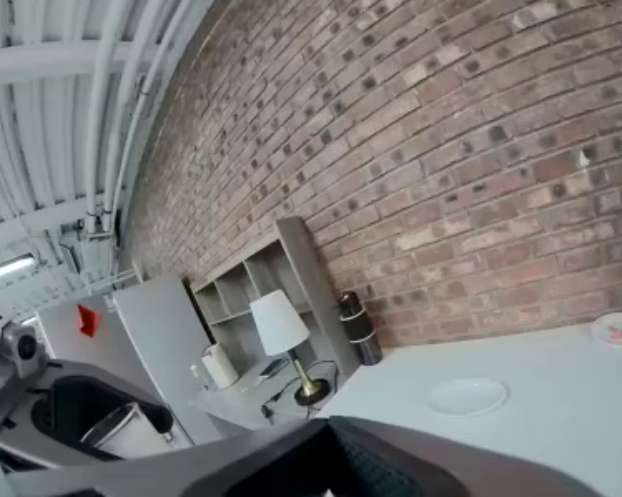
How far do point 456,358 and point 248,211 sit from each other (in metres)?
1.01

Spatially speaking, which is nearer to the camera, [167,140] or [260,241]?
[260,241]

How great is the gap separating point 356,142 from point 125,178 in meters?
2.69

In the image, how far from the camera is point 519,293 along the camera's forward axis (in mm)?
531

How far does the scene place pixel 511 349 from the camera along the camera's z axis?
49.7 centimetres

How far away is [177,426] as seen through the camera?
1.34 m

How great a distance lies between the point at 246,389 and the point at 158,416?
102.7 cm

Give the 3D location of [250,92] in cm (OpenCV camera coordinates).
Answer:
(-25.0, -64.8, 98.0)

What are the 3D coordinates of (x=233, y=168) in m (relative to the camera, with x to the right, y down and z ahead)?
(-0.357, -0.376, 1.157)

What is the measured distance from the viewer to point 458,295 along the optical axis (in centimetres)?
64.6

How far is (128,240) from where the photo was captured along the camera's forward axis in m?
2.89

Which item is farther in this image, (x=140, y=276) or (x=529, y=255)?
(x=140, y=276)

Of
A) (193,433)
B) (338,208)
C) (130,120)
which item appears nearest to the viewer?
(338,208)

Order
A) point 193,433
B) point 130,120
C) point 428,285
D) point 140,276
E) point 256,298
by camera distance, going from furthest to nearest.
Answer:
1. point 140,276
2. point 130,120
3. point 193,433
4. point 256,298
5. point 428,285

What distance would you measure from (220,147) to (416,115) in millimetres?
915

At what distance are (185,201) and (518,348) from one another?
5.859 ft

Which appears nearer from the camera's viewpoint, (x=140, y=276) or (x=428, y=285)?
(x=428, y=285)

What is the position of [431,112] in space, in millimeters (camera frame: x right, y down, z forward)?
(305, -367, 597)

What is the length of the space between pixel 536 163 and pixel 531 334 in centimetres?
44.0

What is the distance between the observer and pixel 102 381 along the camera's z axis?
0.476 ft

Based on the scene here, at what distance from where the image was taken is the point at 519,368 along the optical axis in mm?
420

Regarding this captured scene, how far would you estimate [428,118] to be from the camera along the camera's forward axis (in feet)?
1.99

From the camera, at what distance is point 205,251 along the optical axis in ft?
5.05
